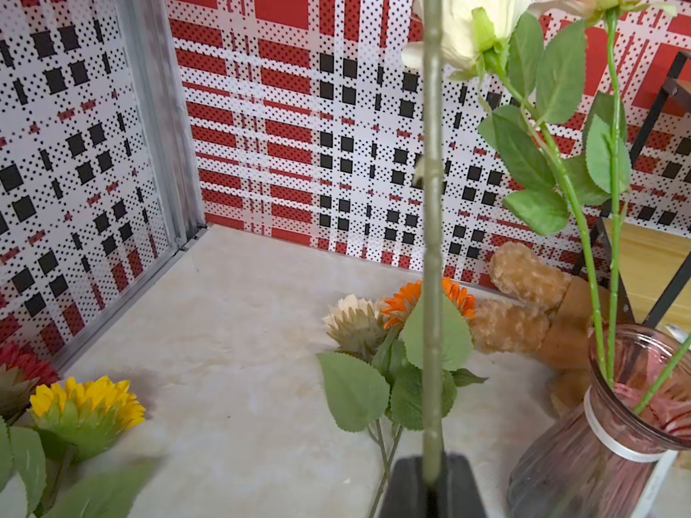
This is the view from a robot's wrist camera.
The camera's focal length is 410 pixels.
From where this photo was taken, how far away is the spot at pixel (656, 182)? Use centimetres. Depth: 48.6 cm.
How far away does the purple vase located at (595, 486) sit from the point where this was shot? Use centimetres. Approximately 28.7 cm.
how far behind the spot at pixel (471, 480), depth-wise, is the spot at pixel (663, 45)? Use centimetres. Approximately 31.2 cm.
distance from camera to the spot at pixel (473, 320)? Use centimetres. Looks like 47.0 cm.
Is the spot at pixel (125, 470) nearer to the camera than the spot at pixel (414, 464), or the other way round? Looks like the spot at pixel (414, 464).
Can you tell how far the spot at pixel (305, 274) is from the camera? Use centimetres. Approximately 64.2 cm.
